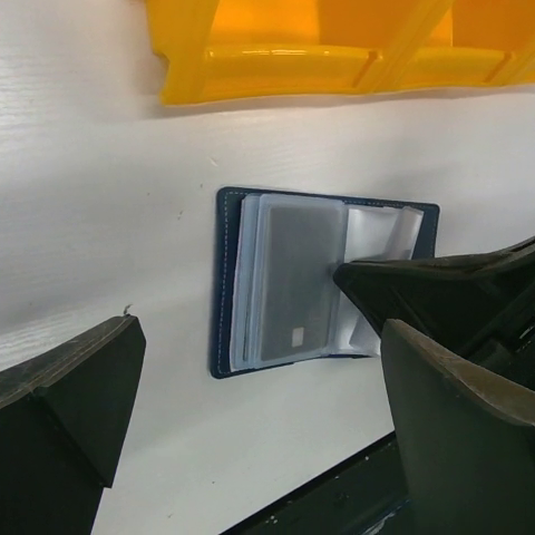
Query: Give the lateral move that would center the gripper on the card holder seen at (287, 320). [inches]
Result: right: 0.4 in
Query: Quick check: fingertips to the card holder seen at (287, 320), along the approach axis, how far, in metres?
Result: 0.075 m
